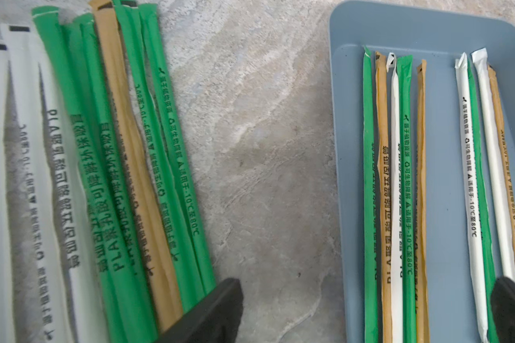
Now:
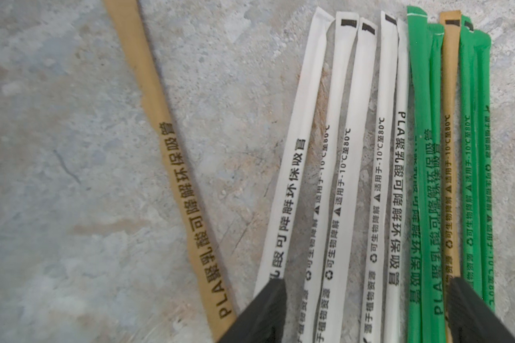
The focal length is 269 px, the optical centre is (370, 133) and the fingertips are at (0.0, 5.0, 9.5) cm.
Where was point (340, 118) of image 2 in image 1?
out of view
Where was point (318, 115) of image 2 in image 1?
out of view
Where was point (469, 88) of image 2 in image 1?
[136, 60]
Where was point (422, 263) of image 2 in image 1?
[108, 233]
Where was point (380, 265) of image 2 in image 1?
[52, 258]
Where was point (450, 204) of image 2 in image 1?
[129, 170]
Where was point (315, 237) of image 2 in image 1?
out of view
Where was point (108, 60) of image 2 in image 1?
out of view
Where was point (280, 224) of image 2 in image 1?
out of view
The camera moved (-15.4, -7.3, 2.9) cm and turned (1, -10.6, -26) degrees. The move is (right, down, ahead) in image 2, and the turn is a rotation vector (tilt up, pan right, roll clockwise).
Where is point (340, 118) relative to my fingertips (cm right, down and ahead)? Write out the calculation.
Match in image 1: out of view, so can't triangulate
Depth ~ 15.7 cm
Right of the camera = (x - centre x) * depth / focal length = (340 - 370) * 15.7 / 269 = -1.8 cm
Down from the camera = (y - centre y) * depth / focal length = (118 - 133) * 15.7 / 269 = -0.9 cm
From the fingertips = (right, down, depth) - fingertips = (-1.8, -0.9, 15.7) - (0.0, 5.0, 9.5) = (-1.8, -5.9, 6.2) cm
Is that point where the fingertips would close? no
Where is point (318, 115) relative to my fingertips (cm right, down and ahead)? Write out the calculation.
Match in image 1: out of view, so can't triangulate
Depth ~ 15.7 cm
Right of the camera = (x - centre x) * depth / focal length = (318 - 370) * 15.7 / 269 = -3.0 cm
Down from the camera = (y - centre y) * depth / focal length = (115 - 133) * 15.7 / 269 = -1.1 cm
From the fingertips = (right, down, depth) - fingertips = (-3.0, -1.1, 15.7) - (0.0, 5.0, 9.5) = (-3.0, -6.1, 6.2) cm
Is that point where the fingertips would close? no
